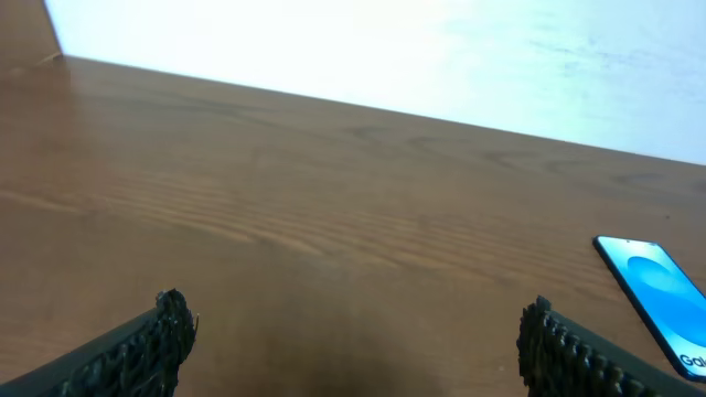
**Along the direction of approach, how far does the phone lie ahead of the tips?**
around 18.7 centimeters

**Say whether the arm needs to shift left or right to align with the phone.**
right

